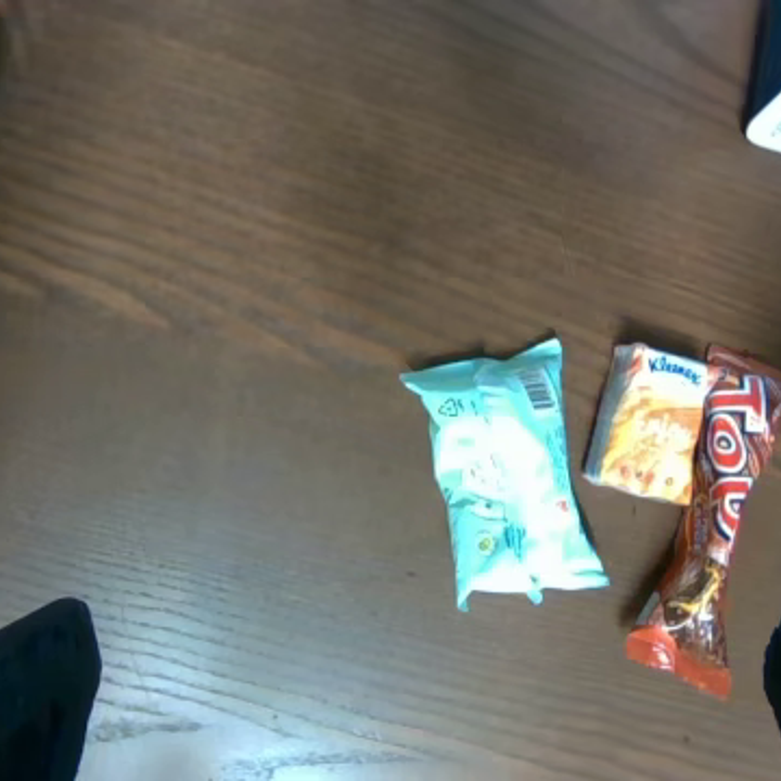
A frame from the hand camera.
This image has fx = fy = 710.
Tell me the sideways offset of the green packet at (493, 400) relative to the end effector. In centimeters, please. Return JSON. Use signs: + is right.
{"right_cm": 3.1}
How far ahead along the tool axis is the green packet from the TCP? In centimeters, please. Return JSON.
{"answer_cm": 22.8}
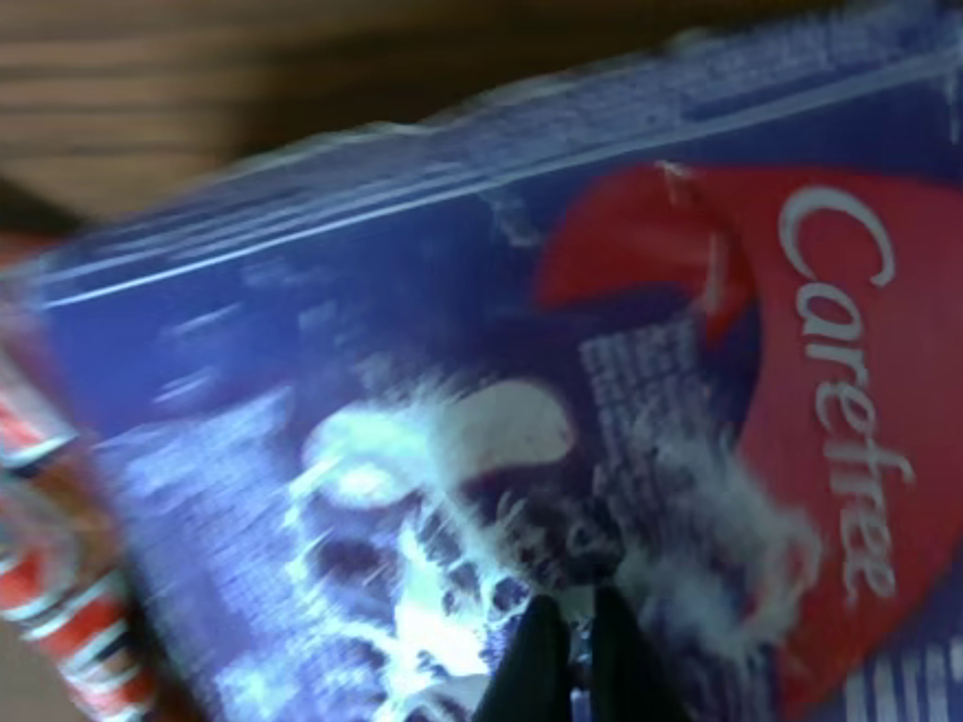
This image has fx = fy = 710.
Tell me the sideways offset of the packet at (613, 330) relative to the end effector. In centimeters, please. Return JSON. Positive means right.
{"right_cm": 0.7}
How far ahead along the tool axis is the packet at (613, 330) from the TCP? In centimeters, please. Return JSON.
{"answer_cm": 1.1}
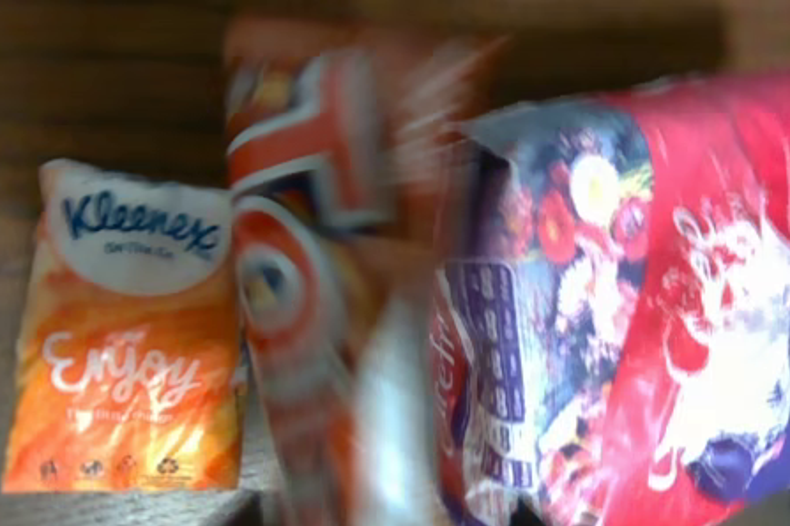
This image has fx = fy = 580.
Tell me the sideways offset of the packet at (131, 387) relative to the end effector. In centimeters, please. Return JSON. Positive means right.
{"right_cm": -5.4}
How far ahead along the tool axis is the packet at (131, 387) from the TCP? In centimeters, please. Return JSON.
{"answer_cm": 3.4}
